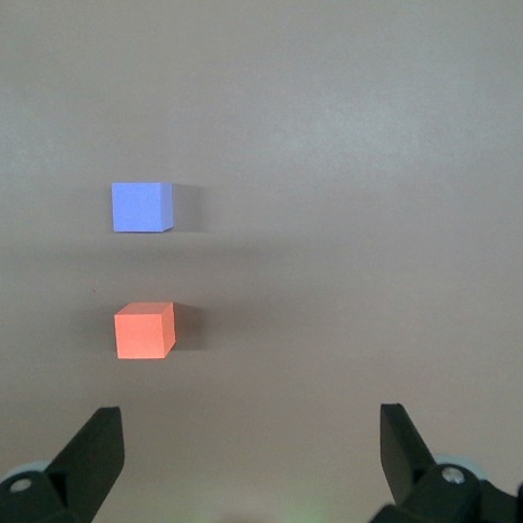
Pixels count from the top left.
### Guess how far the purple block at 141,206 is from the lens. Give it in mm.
534

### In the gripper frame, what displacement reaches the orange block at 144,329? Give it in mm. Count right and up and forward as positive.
[-162, -83, +393]

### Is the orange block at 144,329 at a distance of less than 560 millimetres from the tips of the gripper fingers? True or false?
true

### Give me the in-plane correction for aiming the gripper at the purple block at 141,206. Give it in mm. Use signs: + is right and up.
[-155, +74]

